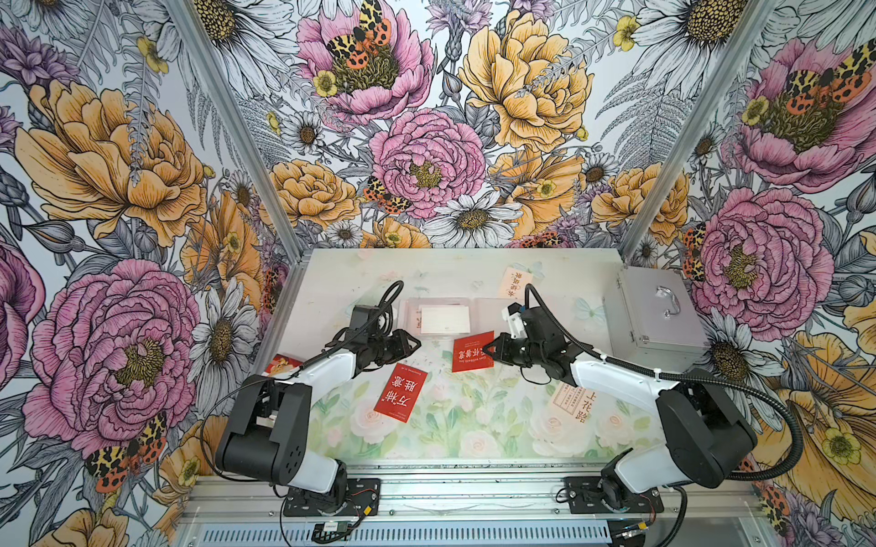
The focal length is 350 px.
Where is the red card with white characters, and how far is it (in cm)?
(398, 398), 89.9 cm
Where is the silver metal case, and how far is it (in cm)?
(663, 305), 91.4 cm
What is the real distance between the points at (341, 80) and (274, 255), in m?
0.590
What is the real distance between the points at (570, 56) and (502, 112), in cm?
19.2
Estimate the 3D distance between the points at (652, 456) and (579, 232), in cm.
83.1
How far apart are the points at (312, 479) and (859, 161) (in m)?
1.043
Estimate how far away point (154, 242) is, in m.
0.666
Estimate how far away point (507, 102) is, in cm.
89.1
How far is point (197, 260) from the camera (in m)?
0.784
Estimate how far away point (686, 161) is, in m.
0.970
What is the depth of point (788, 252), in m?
0.685
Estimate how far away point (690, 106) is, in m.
0.899
